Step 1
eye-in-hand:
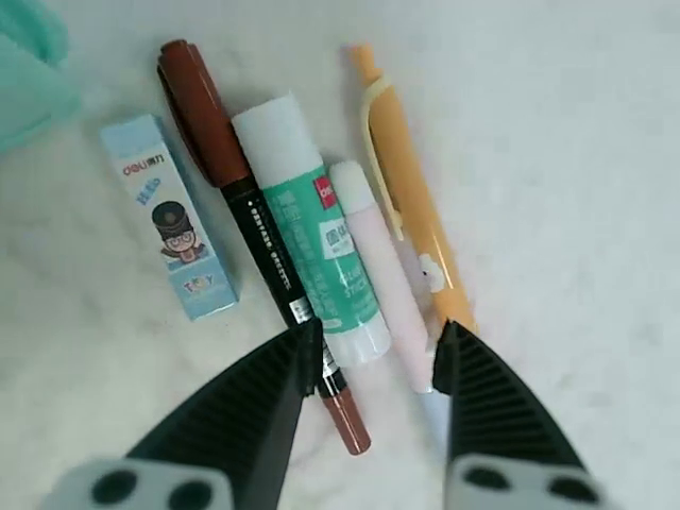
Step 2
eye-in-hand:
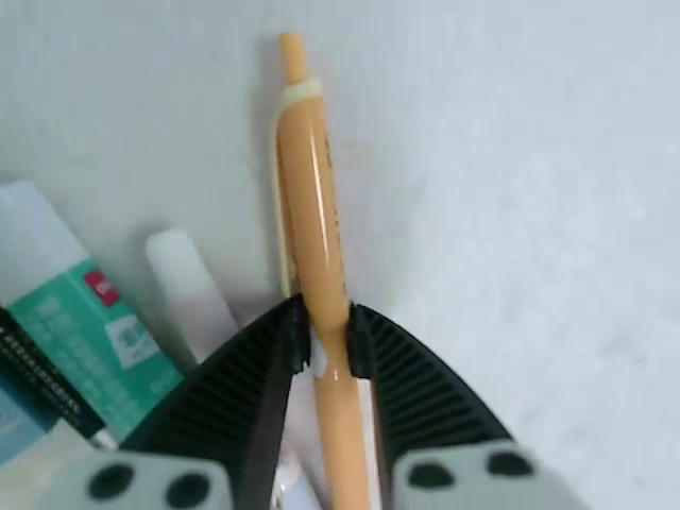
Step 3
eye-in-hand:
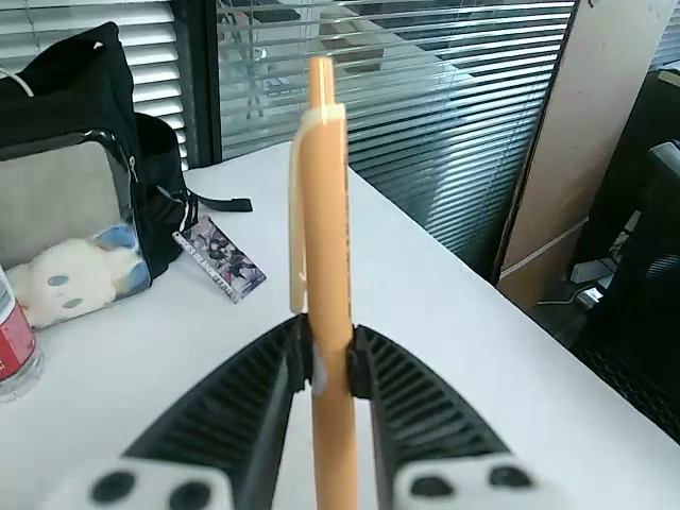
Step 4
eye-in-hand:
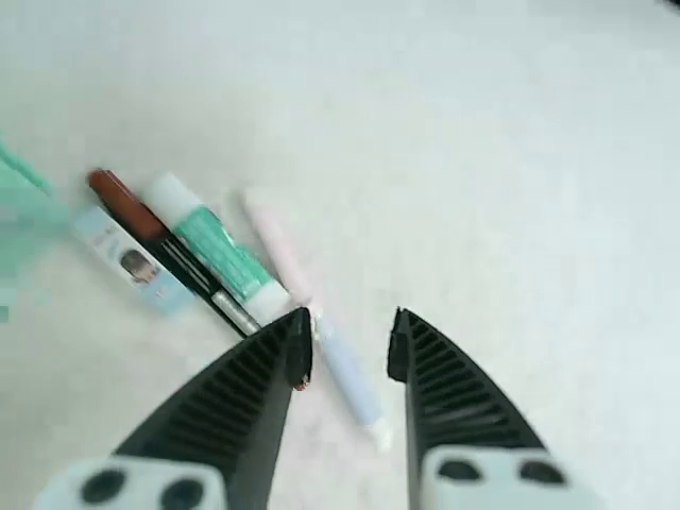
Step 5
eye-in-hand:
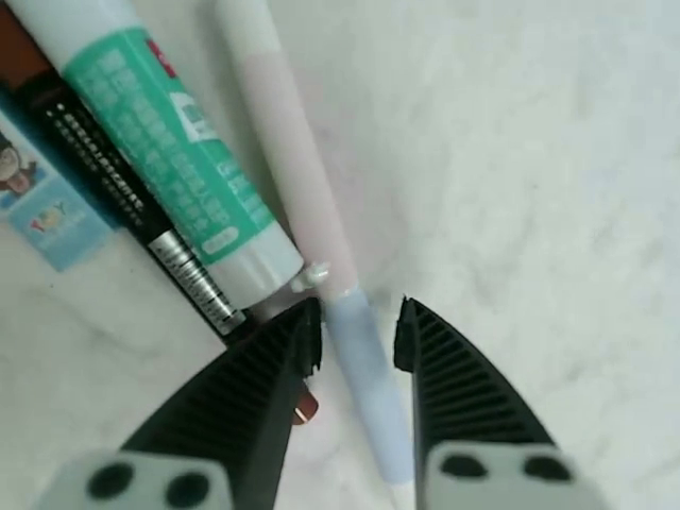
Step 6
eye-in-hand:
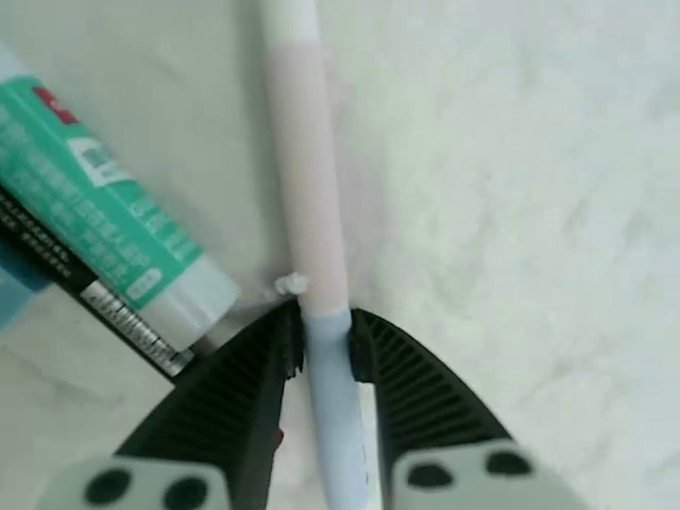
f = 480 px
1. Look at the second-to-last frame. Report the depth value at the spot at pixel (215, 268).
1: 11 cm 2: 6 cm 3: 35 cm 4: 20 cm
1
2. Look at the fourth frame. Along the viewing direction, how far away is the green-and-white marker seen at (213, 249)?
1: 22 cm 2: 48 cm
1
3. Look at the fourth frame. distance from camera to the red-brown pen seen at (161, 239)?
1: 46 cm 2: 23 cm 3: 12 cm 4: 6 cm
2
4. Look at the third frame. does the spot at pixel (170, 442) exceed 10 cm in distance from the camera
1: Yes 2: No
2
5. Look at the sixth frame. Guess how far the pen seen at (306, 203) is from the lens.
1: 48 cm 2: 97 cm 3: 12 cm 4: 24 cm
3
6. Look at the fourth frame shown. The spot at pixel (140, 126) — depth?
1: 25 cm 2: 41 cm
1
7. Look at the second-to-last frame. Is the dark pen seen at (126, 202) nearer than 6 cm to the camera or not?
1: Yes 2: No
2
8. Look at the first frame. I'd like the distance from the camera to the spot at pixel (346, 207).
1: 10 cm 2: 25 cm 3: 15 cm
3
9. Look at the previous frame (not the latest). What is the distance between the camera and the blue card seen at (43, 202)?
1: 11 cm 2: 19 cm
1
